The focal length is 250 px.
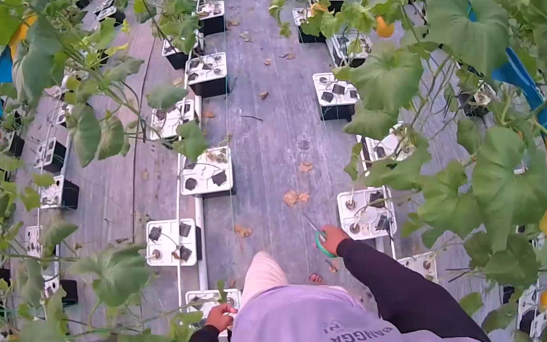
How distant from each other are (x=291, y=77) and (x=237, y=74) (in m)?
0.419

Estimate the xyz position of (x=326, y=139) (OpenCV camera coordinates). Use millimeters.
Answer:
(352, -211, 1643)

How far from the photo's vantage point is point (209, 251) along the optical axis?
1.445 metres

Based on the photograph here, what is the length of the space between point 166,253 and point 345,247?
3.450ft

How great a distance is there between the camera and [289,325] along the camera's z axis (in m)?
0.313

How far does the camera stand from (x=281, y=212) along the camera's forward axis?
1.500 m

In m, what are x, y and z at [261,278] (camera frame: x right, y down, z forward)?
(-0.035, 0.335, 0.736)

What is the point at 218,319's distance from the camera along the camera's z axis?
1.998 feet

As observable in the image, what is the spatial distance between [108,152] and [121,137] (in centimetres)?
8.7

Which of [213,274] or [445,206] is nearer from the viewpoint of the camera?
[445,206]

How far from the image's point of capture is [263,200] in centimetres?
153.8

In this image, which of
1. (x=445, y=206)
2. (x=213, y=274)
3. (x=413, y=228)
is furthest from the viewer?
(x=213, y=274)

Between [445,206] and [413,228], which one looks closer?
[445,206]

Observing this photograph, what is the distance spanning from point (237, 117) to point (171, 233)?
3.021ft

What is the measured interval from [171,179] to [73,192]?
1.020 m

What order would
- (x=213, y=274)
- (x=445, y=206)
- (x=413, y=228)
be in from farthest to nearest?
(x=213, y=274) → (x=413, y=228) → (x=445, y=206)

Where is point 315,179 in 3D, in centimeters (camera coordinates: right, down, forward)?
(26.2, 5.1, 156.0)

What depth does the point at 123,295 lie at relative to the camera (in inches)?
13.94

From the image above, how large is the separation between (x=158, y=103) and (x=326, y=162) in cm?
109.4

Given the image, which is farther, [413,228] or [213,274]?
[213,274]

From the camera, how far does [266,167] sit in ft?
5.297

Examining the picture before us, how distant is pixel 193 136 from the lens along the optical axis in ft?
3.309

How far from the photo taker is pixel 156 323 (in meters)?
0.835
